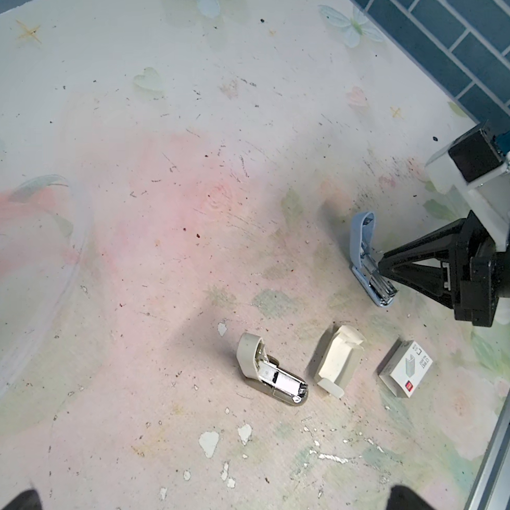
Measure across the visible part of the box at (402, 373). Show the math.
Physical size ≈ 5.7 cm
Edges: (391, 390), (421, 347)
Size in pixels = √((421 - 391)² + (390 - 347)²) = 52 px
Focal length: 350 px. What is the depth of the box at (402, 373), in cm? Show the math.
Distance from the camera = focal length × physical size / size in pixels = 350 × 5.7 / 52 = 38.4 cm
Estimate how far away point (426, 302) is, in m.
0.429
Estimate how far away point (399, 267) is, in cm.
36.1
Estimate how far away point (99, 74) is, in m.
0.400
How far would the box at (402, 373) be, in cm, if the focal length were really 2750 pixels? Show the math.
Distance from the camera = focal length × physical size / size in pixels = 2750 × 5.7 / 52 = 301.4 cm
